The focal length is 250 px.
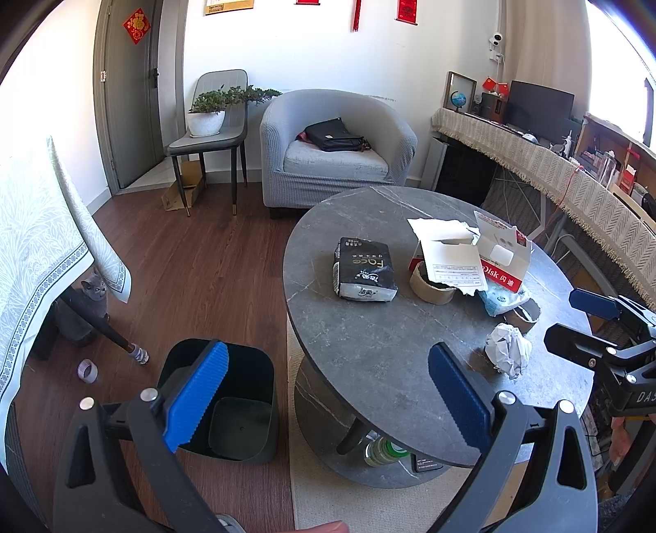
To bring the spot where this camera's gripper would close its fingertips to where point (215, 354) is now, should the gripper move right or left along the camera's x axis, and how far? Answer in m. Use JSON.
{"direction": "left", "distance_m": 0.047}

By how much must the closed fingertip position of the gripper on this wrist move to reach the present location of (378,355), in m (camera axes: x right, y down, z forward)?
(0.043, 0.033, 0.063)

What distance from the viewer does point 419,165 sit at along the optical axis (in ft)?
5.416

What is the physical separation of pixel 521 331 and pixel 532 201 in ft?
4.809

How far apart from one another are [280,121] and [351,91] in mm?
707

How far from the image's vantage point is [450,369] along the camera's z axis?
8.5cm

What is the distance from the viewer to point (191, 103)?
1209mm

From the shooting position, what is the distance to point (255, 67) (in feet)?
3.675

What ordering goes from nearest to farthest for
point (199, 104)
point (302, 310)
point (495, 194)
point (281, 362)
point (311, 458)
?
point (302, 310), point (311, 458), point (281, 362), point (199, 104), point (495, 194)

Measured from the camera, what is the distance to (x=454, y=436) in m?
0.139

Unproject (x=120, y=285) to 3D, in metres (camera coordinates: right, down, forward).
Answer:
(-0.470, 0.032, 0.435)

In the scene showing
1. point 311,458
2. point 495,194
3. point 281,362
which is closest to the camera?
point 311,458

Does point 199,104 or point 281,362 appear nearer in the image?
point 281,362

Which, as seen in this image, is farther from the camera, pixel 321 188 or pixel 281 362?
pixel 321 188

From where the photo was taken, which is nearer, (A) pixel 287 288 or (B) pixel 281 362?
(A) pixel 287 288

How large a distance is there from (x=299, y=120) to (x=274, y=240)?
2.325ft

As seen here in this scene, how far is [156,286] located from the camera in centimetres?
87.9

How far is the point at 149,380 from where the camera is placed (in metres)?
0.591

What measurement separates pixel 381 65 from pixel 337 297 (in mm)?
1656

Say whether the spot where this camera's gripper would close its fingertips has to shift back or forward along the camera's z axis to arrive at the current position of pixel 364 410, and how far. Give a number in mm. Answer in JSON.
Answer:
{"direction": "forward", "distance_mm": 27}

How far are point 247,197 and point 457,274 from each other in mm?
1468

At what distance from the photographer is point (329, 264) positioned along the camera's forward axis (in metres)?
0.271

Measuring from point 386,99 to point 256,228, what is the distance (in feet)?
3.869

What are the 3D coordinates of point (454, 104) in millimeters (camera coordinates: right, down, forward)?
(877, -1141, 1275)

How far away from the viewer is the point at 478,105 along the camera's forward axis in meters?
1.248

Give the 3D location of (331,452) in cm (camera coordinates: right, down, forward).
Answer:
(1.3, 37.6, 42.5)

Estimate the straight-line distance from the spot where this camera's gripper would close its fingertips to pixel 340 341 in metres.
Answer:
0.075
